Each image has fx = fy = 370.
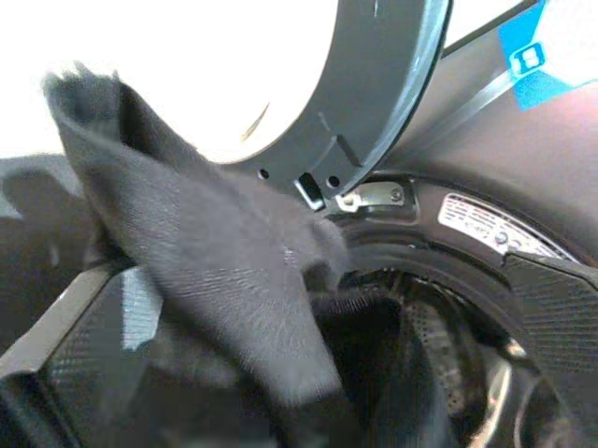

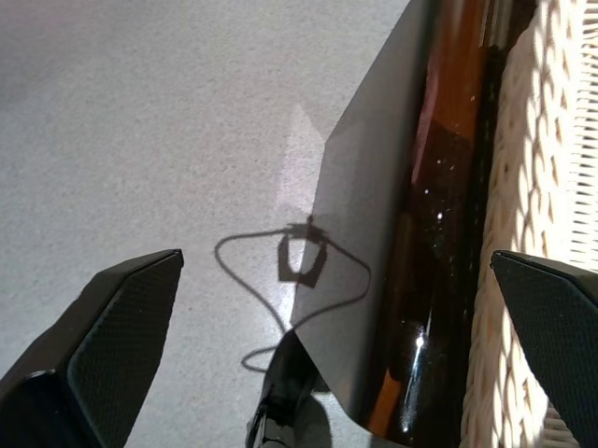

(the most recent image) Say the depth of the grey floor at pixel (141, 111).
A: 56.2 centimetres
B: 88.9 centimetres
A: 56.2 centimetres
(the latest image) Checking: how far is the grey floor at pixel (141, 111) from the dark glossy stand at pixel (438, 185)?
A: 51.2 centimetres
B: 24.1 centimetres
A: 51.2 centimetres
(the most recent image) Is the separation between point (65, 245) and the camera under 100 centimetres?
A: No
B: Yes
B: Yes
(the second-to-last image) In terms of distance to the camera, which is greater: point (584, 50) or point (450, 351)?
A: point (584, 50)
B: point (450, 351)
B: point (450, 351)
